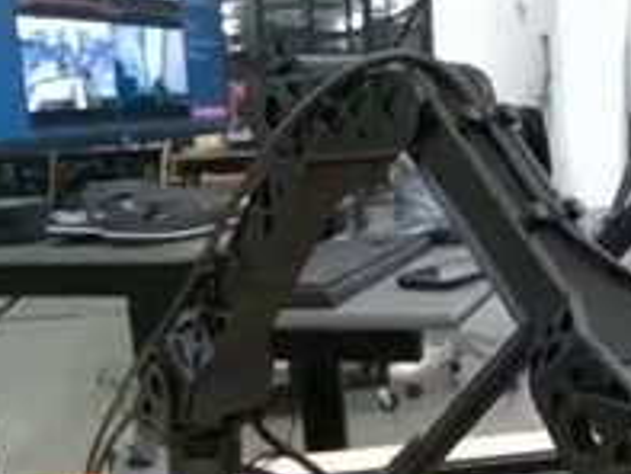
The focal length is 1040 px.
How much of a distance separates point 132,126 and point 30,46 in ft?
0.702

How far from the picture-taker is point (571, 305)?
1.400 ft

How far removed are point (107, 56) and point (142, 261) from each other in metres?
0.405

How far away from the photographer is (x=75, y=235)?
1.403 meters

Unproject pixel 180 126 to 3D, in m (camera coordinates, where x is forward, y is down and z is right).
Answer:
(1.703, -0.168, -0.203)

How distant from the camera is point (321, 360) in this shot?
128.1cm

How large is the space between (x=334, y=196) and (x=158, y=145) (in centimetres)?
107.8

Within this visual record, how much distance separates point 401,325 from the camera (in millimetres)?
1186

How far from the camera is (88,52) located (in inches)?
60.00

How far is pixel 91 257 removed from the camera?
4.322ft

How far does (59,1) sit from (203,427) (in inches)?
34.81

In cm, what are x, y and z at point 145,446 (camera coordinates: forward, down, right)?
(86.7, 17.4, -13.8)

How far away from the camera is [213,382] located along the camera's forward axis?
728 mm

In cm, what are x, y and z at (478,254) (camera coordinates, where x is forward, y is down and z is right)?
(47.4, 0.8, 7.6)

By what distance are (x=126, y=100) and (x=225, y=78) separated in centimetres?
27.4

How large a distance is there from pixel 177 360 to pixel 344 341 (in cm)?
49.3

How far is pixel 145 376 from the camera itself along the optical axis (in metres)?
0.769

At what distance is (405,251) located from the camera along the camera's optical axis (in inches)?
59.26
